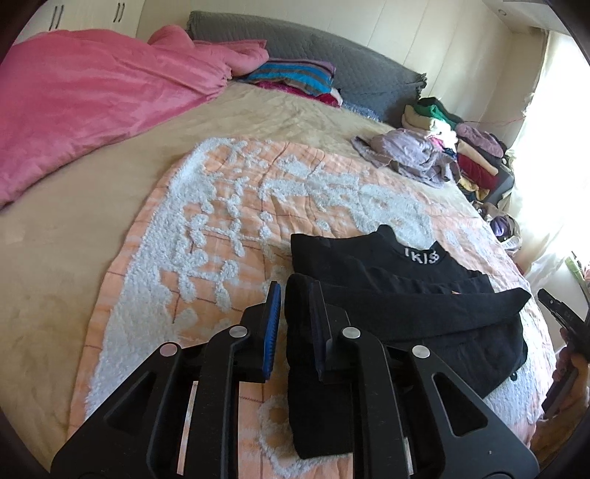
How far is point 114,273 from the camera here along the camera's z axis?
0.525 feet

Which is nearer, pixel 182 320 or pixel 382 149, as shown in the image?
pixel 182 320

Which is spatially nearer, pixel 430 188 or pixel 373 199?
pixel 373 199

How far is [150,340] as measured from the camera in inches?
5.42

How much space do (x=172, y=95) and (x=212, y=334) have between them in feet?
1.976

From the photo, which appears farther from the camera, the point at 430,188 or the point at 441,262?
the point at 430,188

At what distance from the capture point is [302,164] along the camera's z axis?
17.06 inches

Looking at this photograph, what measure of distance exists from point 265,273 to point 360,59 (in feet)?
6.462

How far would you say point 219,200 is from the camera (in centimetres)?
28.1

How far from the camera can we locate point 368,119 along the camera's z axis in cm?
139.5

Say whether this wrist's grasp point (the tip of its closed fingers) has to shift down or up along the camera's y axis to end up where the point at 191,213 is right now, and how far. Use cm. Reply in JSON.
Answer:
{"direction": "up", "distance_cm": 6.0}

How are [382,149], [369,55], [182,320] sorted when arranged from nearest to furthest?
1. [182,320]
2. [382,149]
3. [369,55]

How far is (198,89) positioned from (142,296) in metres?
0.689

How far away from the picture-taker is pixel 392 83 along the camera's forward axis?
1.475m

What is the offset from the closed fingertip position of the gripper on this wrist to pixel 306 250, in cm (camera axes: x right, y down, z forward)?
(1.2, -1.9, 9.4)

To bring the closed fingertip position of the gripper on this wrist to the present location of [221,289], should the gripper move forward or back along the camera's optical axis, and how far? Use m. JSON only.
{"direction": "forward", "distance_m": 0.062}

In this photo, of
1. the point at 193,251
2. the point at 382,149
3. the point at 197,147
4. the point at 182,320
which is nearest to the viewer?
the point at 182,320

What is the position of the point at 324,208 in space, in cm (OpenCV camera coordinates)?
(4.6, -4.1, 34.3)

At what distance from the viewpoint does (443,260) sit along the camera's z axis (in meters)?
0.325

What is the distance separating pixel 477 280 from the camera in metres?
0.307

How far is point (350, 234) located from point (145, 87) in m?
0.541

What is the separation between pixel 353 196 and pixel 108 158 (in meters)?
0.462

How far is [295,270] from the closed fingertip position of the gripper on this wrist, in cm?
9.0

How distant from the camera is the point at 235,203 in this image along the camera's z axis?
28.6 centimetres

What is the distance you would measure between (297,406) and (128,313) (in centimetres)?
15.2

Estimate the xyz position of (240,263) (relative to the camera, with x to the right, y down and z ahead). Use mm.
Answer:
(-53, 28, 220)

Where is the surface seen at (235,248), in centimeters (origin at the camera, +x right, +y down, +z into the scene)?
(-6.1, 1.4, 23.0)
